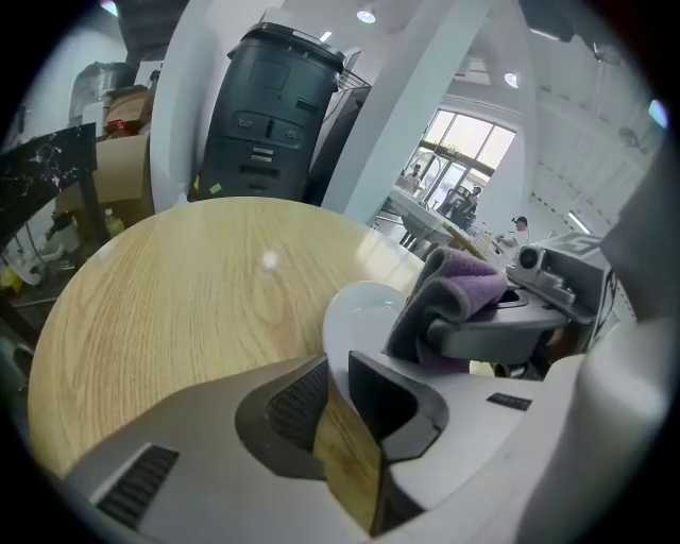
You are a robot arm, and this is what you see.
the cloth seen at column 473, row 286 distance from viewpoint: 2.5 in
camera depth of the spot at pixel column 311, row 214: 11.3 in
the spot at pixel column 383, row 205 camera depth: 30.9 in
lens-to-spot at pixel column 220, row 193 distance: 25.8 in
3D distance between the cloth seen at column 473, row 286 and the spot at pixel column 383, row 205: 32.2 in
